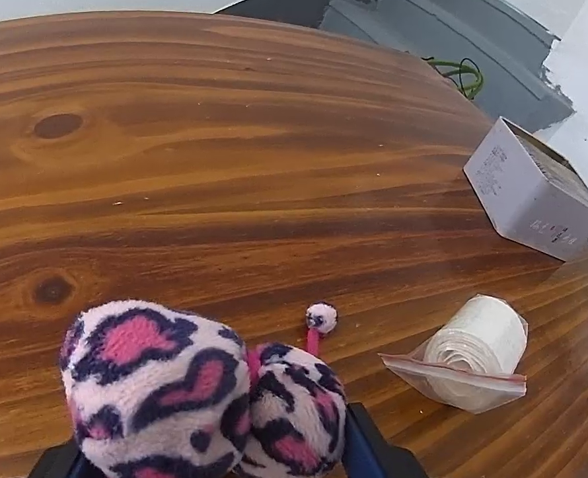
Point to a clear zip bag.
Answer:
(473,354)

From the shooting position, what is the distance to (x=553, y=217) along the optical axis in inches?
10.36

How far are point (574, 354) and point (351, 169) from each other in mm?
202

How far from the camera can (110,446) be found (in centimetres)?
6.6

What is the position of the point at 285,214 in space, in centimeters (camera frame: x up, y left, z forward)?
(1.2, 0.4, 20.3)

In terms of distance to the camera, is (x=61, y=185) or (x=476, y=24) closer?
(x=61, y=185)

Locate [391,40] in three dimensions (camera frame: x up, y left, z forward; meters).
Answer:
(0.725, -0.372, 1.332)

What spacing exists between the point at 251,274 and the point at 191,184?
5.8 cm

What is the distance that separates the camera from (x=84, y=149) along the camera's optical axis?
0.617 feet

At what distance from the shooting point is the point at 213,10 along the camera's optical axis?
143.6 cm

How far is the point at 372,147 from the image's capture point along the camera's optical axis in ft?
0.938

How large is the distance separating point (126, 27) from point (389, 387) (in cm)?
34.7

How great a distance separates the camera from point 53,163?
0.175 meters

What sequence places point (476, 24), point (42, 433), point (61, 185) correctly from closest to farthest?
point (42, 433), point (61, 185), point (476, 24)

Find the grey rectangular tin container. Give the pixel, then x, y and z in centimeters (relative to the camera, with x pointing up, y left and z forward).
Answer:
(532, 196), at (3.6, -16.9, 25.1)

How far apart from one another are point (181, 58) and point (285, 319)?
23.0 cm

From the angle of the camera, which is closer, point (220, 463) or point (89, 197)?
point (220, 463)

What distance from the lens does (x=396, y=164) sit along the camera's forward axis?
281 millimetres

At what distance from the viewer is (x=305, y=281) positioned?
0.179m
